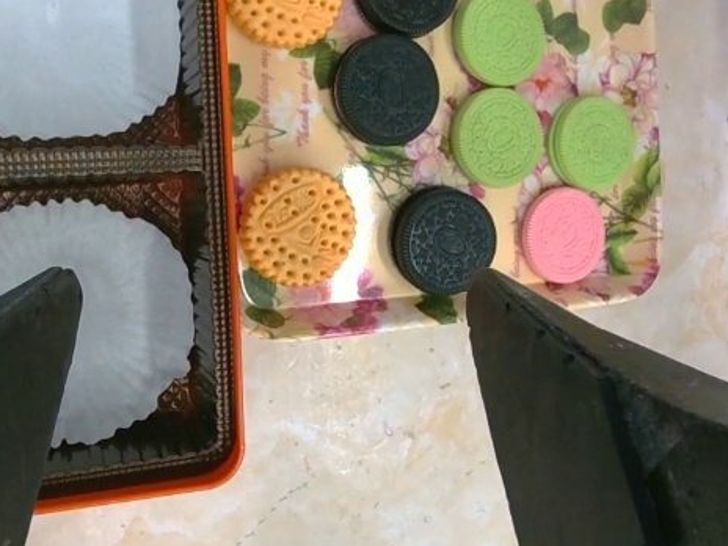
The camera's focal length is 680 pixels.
Would a small leftward step of the gripper, as seen by the wrist camera, shrink its side-to-side gap to the paper cup located at (x=35, y=14)? Format: JSON
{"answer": "yes"}

If only the left half of the picture were blacked out, would the paper cup located at (x=35, y=14) be mostly blacked out too? Format: JSON
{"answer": "yes"}

